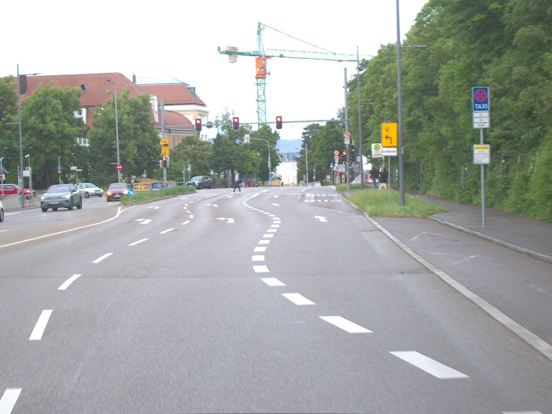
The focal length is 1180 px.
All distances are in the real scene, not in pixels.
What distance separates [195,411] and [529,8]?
120 feet

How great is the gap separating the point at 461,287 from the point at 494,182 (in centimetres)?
3399

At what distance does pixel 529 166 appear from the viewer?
41.7 meters

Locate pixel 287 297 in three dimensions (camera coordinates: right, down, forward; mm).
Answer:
(152, 1189, 15635)

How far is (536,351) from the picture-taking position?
10.5m

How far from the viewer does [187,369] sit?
989 cm

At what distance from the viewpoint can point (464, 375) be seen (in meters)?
9.36

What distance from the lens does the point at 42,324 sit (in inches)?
513

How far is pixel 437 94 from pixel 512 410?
2644 inches

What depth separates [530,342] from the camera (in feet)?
36.5

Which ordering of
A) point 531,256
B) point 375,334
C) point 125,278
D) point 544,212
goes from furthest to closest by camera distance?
point 544,212
point 531,256
point 125,278
point 375,334

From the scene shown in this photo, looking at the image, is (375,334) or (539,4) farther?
(539,4)

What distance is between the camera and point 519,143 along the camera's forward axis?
4193cm

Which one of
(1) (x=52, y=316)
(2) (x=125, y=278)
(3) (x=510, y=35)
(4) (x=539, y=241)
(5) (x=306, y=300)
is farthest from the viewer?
(3) (x=510, y=35)

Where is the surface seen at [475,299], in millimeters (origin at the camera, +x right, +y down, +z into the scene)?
(2549, 1169, 15100)

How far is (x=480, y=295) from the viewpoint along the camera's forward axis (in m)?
15.4

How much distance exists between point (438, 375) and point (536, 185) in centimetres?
3059

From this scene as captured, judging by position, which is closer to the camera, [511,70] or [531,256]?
[531,256]

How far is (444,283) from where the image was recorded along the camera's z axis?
17.5m

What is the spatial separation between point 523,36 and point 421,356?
1459 inches

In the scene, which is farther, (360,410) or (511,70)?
(511,70)

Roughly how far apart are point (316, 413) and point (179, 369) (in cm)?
216

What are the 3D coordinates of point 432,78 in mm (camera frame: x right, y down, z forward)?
(9818, -8000, 74077)
